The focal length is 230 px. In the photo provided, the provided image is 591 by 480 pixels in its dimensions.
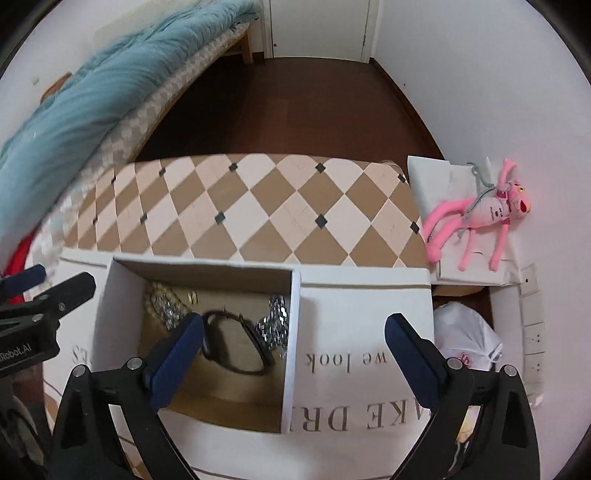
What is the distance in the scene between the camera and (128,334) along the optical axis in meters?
0.182

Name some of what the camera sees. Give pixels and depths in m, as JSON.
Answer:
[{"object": "open cardboard box", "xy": [291, 332], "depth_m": 0.145}, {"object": "checkered counter", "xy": [258, 211], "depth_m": 0.268}]

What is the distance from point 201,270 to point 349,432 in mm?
210

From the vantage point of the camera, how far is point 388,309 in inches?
8.64

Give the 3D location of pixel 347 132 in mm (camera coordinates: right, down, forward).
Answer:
(267, -590, 1002)

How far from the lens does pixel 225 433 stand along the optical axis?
166 mm

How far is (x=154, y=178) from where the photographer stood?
0.972 ft

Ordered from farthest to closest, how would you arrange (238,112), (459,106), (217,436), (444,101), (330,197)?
(238,112)
(444,101)
(459,106)
(330,197)
(217,436)

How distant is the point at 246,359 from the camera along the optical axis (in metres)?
0.199

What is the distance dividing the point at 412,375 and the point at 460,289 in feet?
2.098

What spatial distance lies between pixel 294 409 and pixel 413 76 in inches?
61.37

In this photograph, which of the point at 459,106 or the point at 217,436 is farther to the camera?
the point at 459,106

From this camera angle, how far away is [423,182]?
597 mm

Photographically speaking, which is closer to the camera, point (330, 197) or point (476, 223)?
point (330, 197)

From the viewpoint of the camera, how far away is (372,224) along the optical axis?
0.260 metres

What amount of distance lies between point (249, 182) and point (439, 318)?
25.02 inches

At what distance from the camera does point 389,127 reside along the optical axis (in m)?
1.035

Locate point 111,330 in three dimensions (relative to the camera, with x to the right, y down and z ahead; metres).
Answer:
(-0.176, 0.076, 0.157)
